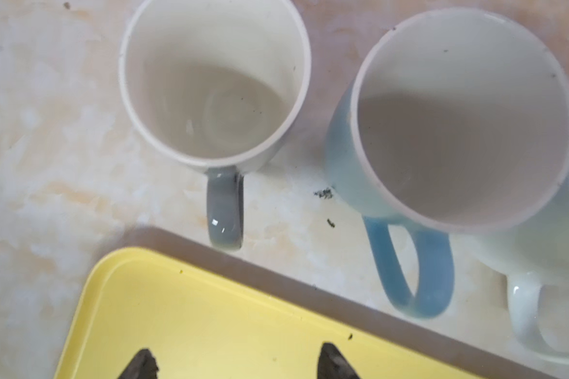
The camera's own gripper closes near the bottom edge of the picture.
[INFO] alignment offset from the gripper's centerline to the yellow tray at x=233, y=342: left 0.3 cm, down 9.6 cm
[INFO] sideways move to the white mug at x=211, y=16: left 1.4 cm
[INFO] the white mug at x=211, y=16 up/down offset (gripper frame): up 8.4 cm
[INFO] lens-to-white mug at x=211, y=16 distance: 15.8 cm
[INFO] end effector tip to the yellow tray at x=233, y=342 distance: 12.8 cm
